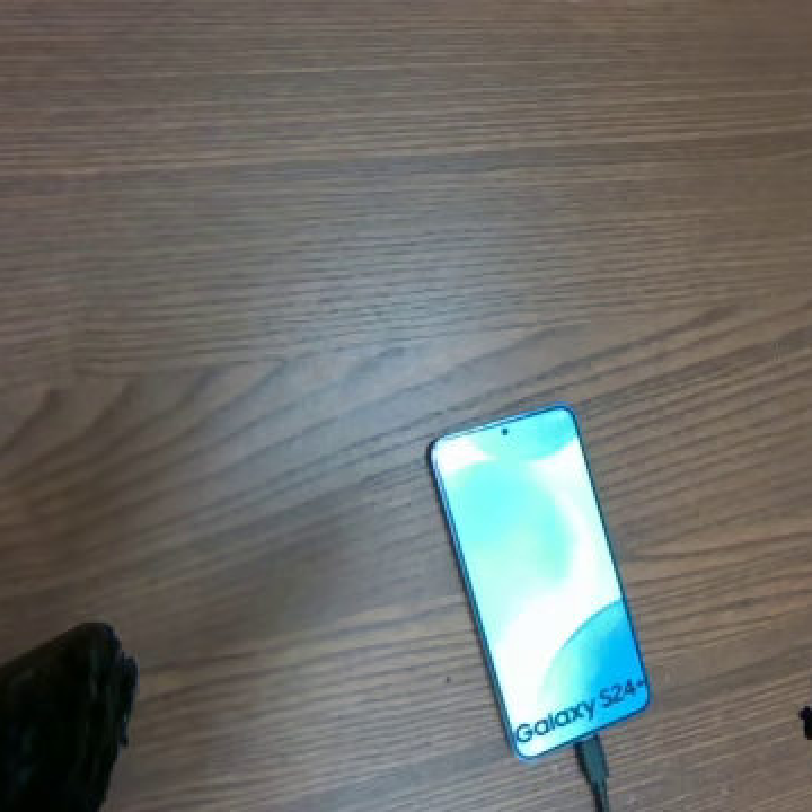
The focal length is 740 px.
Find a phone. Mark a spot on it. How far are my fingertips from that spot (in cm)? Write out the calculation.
Where the fingertips would meet: pixel (476, 667), depth ≈ 9.5 cm
Phone: pixel (510, 465), depth ≈ 35.2 cm
Forward = object depth - fingertip depth = 35.2 - 9.5 = 25.7 cm
Right of the fingertips ≈ 1.4 cm
Down from the fingertips ≈ -0.6 cm
Straight-line distance = √(forward² + right² + down²) = √(25.7² + 1.4² + (-0.6)²) = 25.7 cm
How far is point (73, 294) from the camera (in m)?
0.310
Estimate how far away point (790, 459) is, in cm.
41.0
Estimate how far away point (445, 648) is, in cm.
34.5
